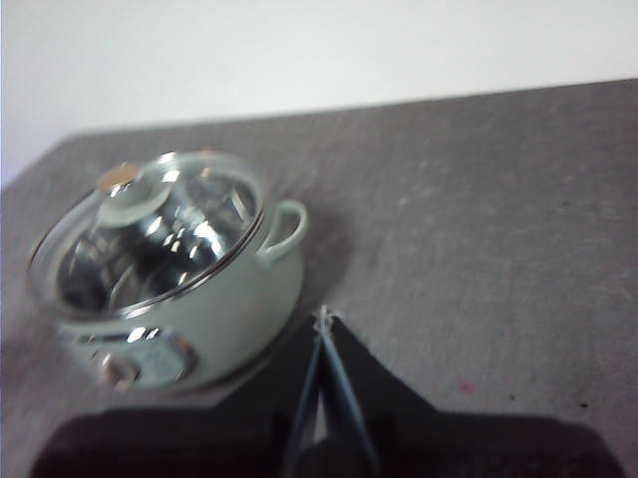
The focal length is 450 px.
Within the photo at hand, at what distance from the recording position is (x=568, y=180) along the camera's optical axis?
0.53 m

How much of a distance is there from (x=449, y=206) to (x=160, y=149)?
567 mm

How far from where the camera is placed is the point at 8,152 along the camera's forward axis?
3.242 feet

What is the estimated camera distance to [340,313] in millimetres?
471

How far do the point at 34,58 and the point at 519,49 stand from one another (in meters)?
0.92

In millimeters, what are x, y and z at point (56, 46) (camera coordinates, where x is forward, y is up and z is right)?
(887, 378, -533)

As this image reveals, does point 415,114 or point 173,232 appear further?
point 415,114

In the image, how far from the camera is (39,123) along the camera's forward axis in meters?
1.05

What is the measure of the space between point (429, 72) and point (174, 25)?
0.45 metres

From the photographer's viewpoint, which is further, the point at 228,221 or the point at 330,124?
the point at 330,124

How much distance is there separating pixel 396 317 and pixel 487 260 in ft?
0.38

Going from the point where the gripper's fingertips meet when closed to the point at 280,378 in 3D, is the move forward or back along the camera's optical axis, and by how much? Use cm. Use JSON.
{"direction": "back", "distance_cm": 4.4}

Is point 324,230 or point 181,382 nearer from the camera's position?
point 181,382

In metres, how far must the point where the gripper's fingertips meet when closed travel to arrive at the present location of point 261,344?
0.31

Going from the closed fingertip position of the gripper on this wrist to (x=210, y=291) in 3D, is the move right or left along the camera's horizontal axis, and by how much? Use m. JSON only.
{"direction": "left", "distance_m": 0.095}

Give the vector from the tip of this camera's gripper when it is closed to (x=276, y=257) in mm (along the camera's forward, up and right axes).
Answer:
(266, 8, -45)

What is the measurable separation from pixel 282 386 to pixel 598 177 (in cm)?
54.6

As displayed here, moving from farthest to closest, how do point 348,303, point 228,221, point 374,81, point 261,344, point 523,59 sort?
point 374,81, point 523,59, point 228,221, point 348,303, point 261,344

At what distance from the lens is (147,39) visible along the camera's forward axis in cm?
82.4

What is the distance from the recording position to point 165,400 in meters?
0.44

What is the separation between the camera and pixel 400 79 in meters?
0.75

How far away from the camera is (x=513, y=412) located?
357 mm

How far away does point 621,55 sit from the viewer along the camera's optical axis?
0.63 meters

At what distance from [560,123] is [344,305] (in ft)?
1.29

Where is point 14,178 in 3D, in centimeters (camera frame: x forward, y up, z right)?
(91.0, 11.9, -63.1)

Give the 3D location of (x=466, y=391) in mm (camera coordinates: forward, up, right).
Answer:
(379, -130, 117)

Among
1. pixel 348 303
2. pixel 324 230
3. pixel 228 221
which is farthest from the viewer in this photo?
pixel 324 230
